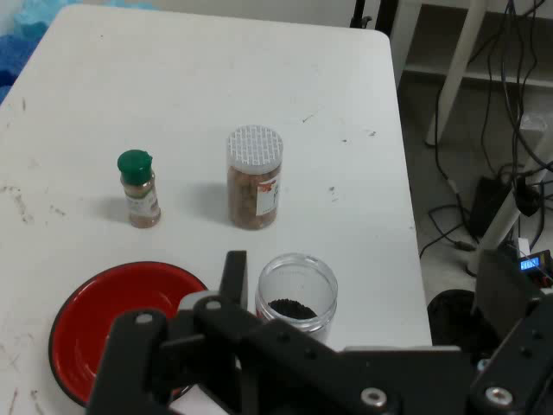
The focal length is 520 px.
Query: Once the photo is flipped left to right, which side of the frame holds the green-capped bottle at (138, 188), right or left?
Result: Right.
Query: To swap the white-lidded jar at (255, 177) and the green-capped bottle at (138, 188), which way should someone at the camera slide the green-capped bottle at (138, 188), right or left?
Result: Right.
